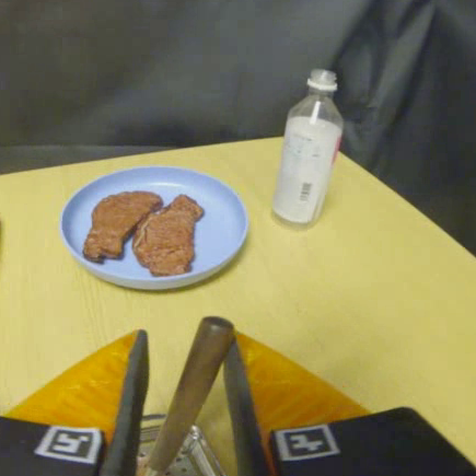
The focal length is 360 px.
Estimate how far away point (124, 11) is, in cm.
55.7
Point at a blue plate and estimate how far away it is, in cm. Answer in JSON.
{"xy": [221, 231], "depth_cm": 41.2}
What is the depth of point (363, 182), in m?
0.54
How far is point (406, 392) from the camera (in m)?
0.23
